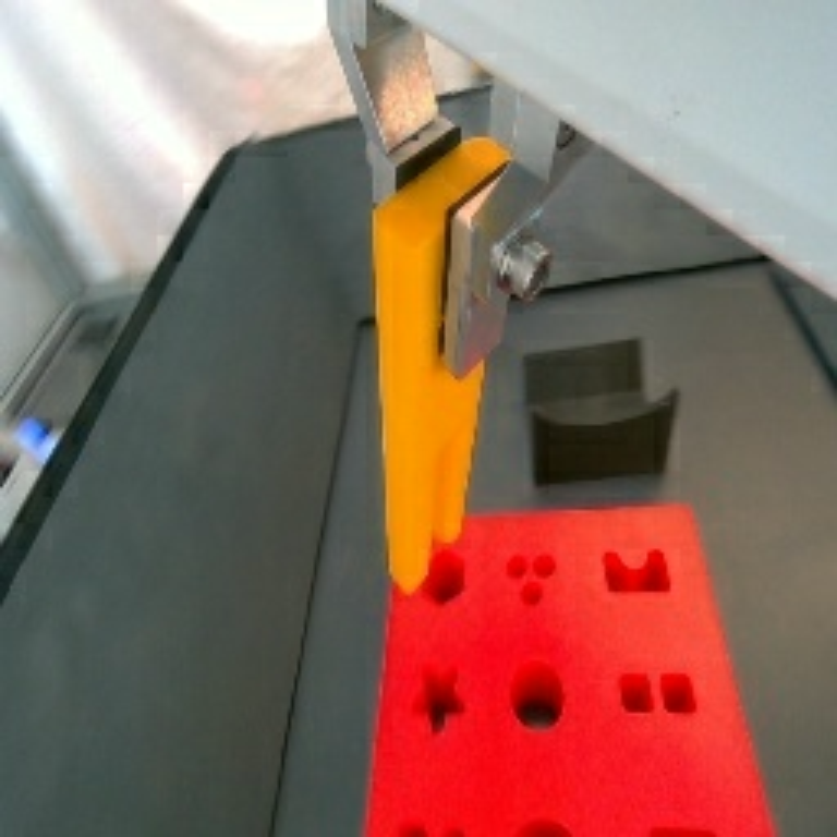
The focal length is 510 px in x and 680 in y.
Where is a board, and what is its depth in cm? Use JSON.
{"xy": [573, 691], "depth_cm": 33.4}
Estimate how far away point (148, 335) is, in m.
0.468
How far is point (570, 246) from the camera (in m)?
0.630
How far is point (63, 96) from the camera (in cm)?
87.0
